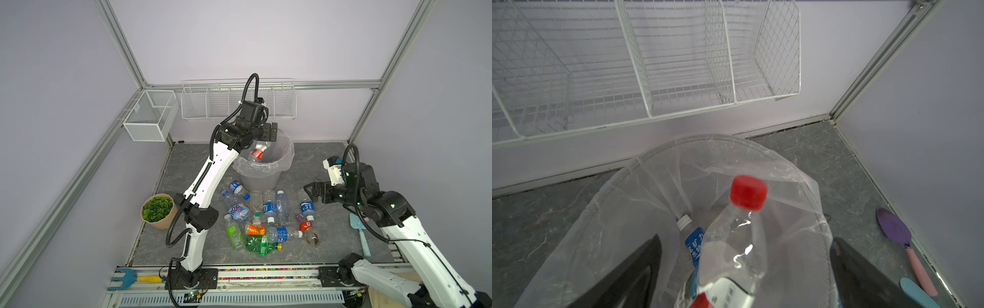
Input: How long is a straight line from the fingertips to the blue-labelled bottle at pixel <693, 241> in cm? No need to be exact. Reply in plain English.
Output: The Euclidean distance from the gripper fingertips to the blue-labelled bottle at pixel <693, 241> is 31 centimeters.
